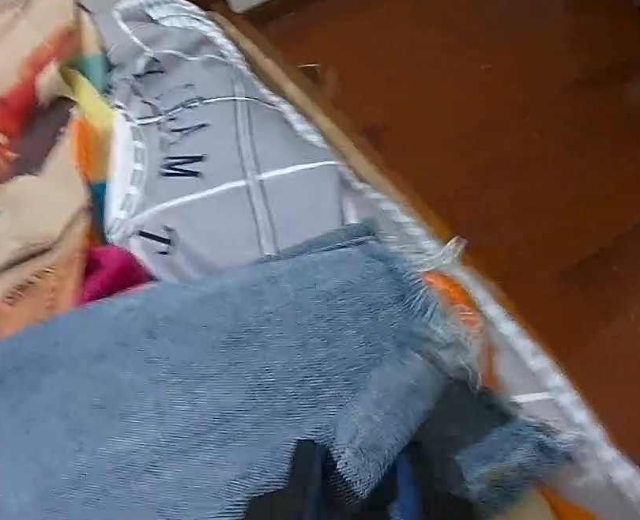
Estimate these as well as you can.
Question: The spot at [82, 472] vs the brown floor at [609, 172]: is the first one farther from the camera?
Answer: No.

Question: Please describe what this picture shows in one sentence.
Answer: The picture shows a blue denim garment with frayed edges held near a dark gripper, above a grey padded surface with white trim and colourful fabrics, beside a reddish-brown floor.

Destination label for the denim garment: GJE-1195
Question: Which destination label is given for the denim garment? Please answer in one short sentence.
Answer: The destination label for the denim garment is GJE-1195.

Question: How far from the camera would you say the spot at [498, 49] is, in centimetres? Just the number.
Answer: 112

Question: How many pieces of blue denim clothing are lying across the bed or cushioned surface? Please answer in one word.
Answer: One

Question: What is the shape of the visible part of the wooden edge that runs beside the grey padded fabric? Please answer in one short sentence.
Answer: The visible wooden edge is long, narrow and straight.

